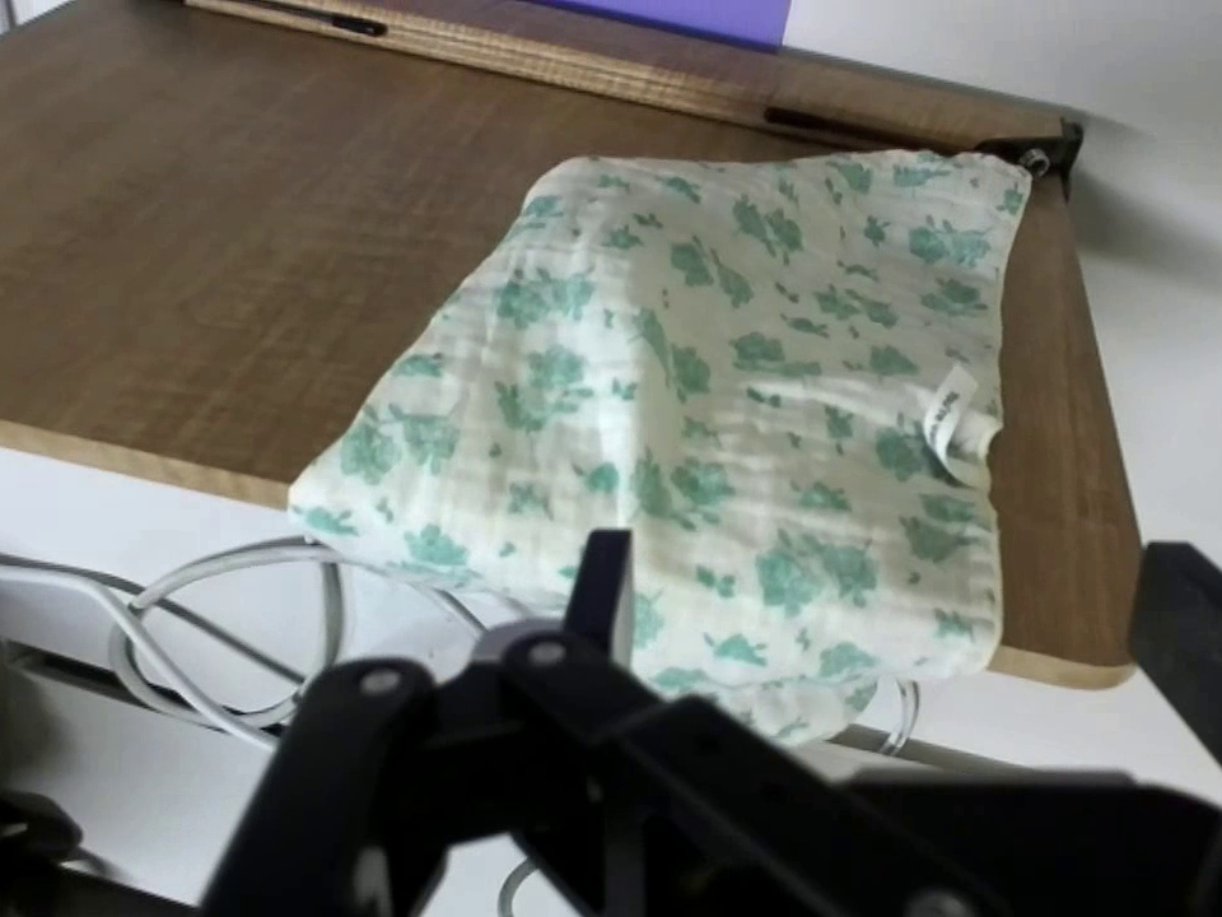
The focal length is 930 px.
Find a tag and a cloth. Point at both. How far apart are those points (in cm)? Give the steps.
Tag: pixel (948, 412), depth ≈ 23.6 cm
Cloth: pixel (677, 373), depth ≈ 23.0 cm
Difference in the image plane ≈ 6.9 cm
Depth difference = 23.6 - 23.0 = 0.6 cm
Total distance = √(difference in the image plane² + depth difference²) = √(6.9² + 0.6²) = 6.9 cm
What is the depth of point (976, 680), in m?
0.505
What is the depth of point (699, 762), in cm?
8.9
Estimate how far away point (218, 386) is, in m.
0.230
